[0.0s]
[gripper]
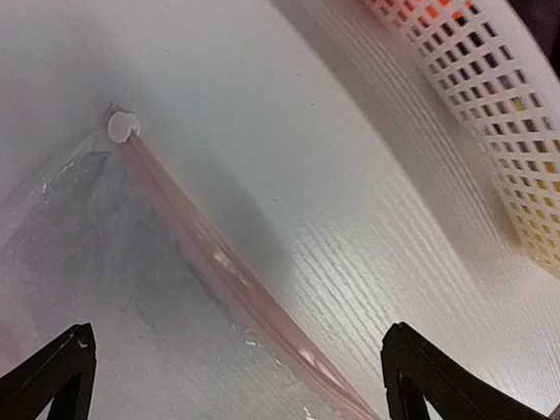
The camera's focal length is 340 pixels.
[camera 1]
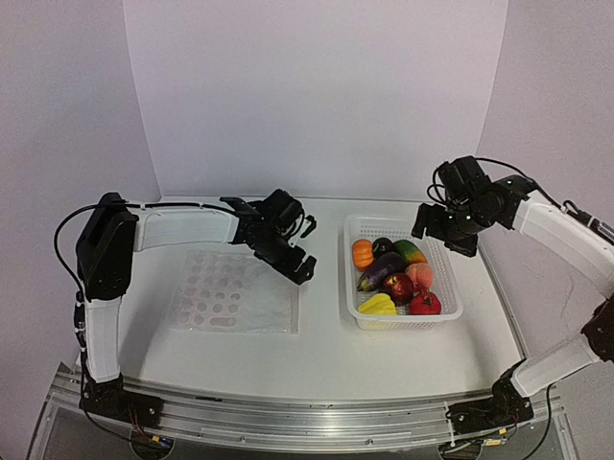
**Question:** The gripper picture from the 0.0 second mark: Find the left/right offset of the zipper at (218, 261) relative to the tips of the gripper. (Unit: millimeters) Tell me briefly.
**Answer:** About 11 millimeters to the left.

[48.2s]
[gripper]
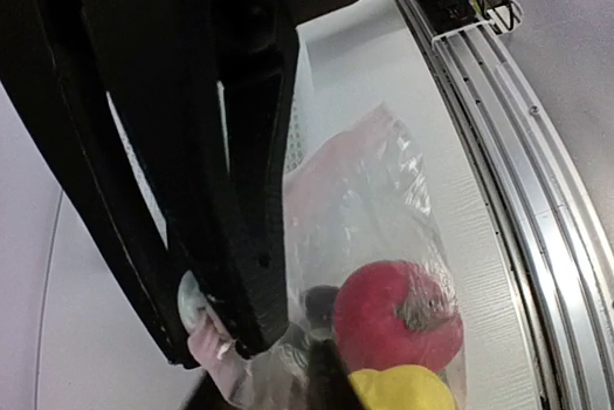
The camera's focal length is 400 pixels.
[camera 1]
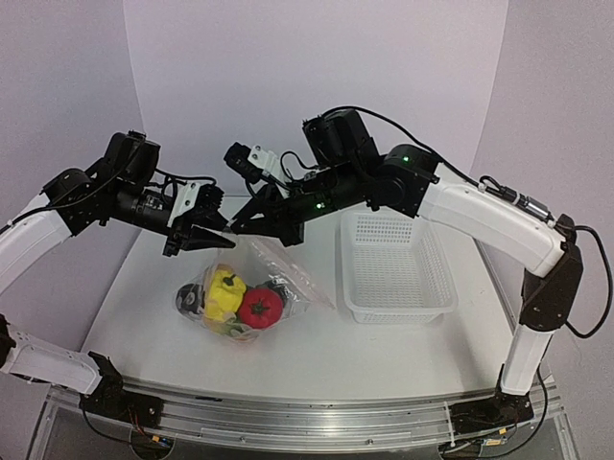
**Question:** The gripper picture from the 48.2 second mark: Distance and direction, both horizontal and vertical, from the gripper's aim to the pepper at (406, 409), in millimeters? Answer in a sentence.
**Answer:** That's 62 millimeters to the right and 88 millimeters down.

